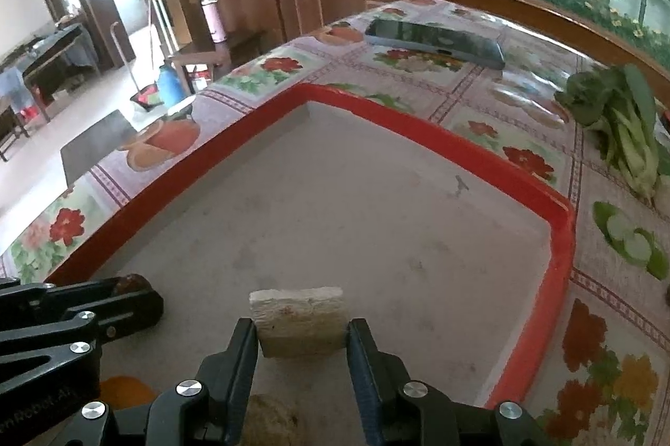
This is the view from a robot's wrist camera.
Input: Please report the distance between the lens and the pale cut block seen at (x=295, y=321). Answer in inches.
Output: Depth: 4.5 in.
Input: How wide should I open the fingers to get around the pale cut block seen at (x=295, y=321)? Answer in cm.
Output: About 3.3 cm, judging by the image.
